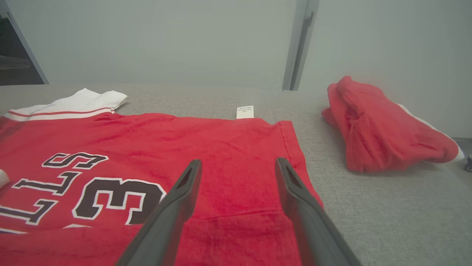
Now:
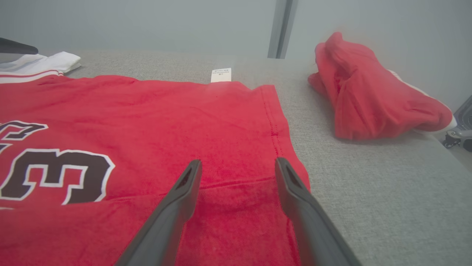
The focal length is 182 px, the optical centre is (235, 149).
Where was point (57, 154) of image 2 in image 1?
[121, 182]
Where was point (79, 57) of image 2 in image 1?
[126, 96]
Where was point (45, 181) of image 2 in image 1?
[111, 204]
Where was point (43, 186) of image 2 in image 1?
[109, 208]
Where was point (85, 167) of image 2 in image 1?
[144, 194]
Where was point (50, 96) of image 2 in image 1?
[107, 131]
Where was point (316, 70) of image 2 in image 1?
[329, 106]
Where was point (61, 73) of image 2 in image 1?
[113, 110]
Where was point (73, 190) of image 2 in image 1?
[133, 212]
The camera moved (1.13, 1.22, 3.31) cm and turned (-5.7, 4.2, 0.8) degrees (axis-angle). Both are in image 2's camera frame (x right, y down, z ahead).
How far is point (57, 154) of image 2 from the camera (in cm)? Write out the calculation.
Same point in image 1: (121, 182)
Lens distortion: too large to triangulate
Estimated depth ≈ 12.7 cm
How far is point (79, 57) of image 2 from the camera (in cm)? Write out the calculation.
Same point in image 1: (126, 96)
Lens distortion: too large to triangulate
Estimated depth ≈ 24.0 cm
